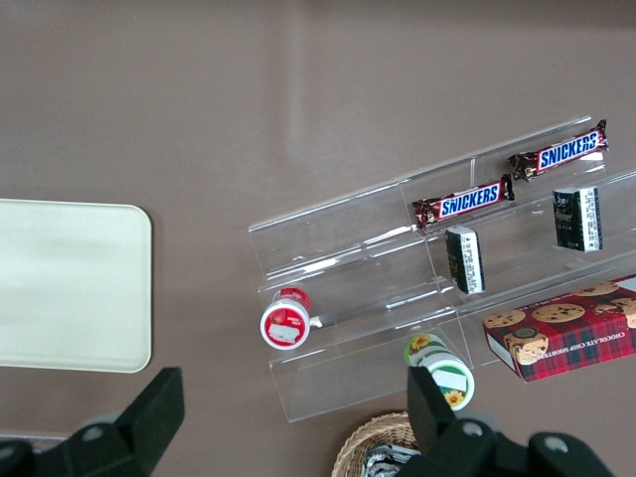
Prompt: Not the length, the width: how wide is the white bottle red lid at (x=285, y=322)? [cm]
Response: about 5.2 centimetres

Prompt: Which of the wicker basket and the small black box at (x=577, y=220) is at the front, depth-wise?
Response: the small black box

